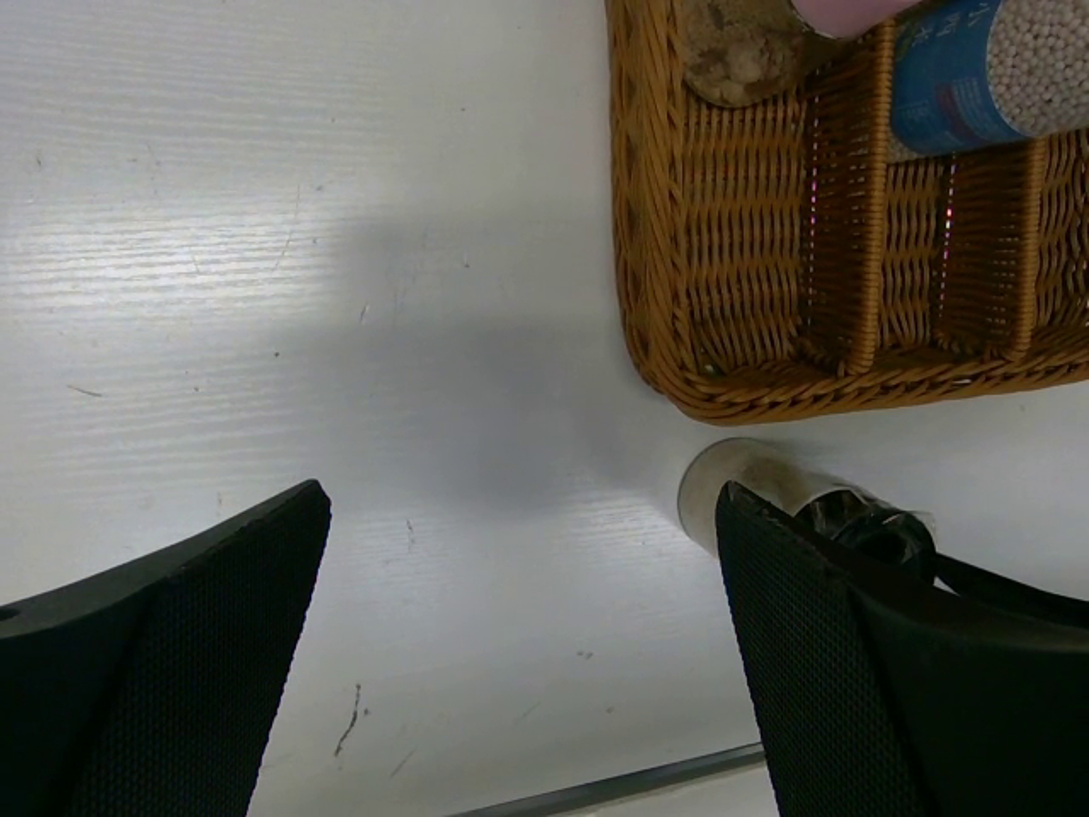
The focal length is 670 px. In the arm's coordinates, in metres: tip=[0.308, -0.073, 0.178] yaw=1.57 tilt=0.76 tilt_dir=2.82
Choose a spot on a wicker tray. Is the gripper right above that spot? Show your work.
Wicker tray: at (803, 276)
Spot straight below the gripper: (430, 390)
Error right in the image ≈ 0.186 m
Error up in the image ≈ 0.054 m
Image right, in the arm's axes = (cos(yaw), sin(yaw)) = (cos(1.57), sin(1.57)) = (0.001, 1.000)
Image up, in the arm's axes = (-sin(yaw), cos(yaw)) = (-1.000, 0.001)
Move = error right · image right + error up · image up = 0.186 · (0.001, 1.000) + 0.054 · (-1.000, 0.001) = (-0.054, 0.186) m
Target = tip + move = (0.308, -0.073) + (-0.054, 0.186) = (0.254, 0.113) m
Distance to move = √((-0.054)² + 0.186²) = 0.194 m
Lined up (within 0.02 m)? 0.194 ≥ 0.02, so no
